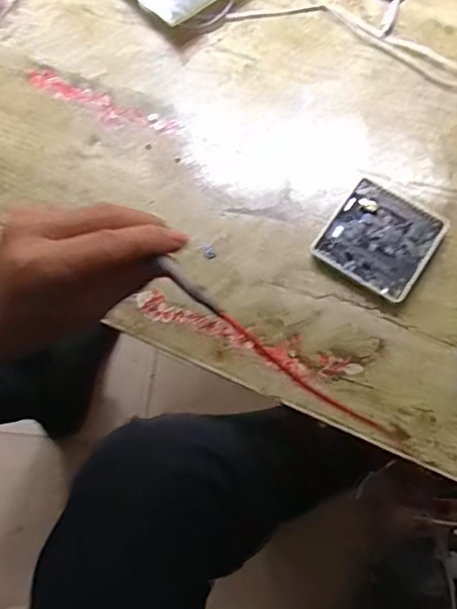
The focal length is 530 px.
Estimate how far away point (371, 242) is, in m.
0.444
